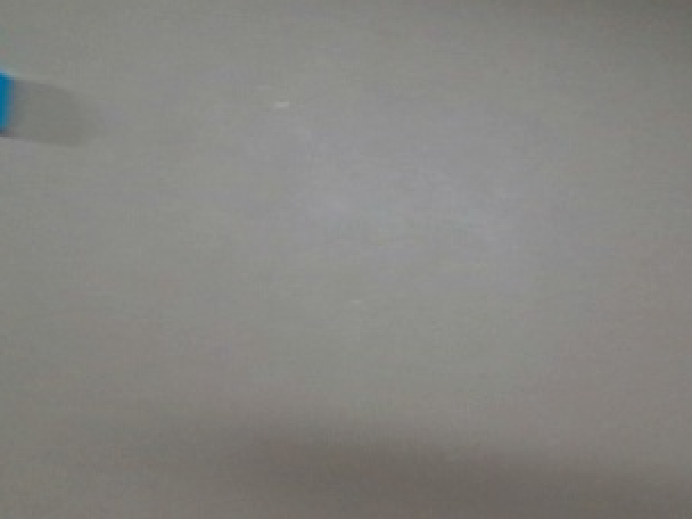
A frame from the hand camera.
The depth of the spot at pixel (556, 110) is 50.2 cm.
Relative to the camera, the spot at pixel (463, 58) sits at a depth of 50.6 cm.
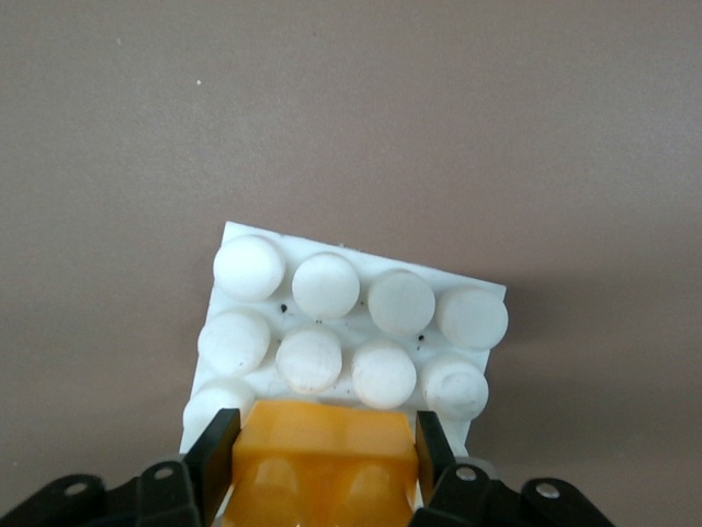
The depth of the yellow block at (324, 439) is 14.0 cm.
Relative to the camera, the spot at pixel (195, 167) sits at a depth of 18.6 cm.
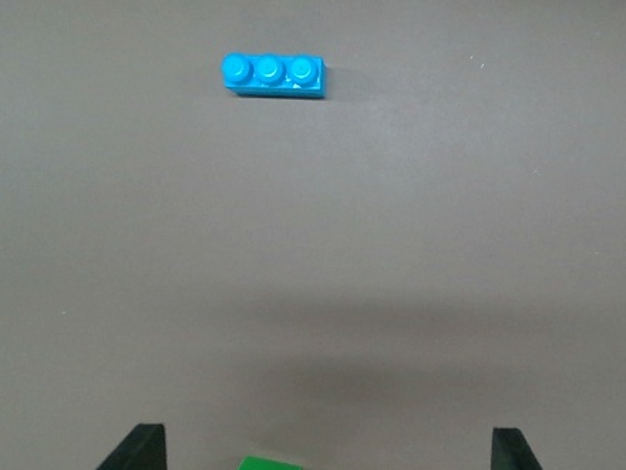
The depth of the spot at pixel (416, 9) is 54.3 cm.
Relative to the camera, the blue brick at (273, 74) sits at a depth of 51.7 cm.
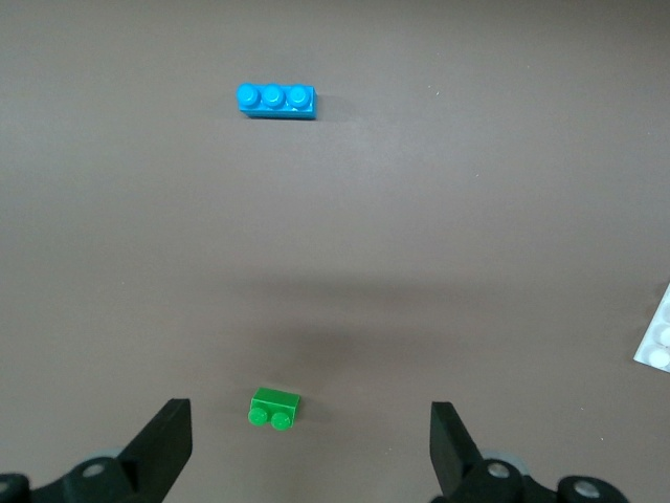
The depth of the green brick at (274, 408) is 55.3 cm.
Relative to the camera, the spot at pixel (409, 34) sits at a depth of 51.6 cm.
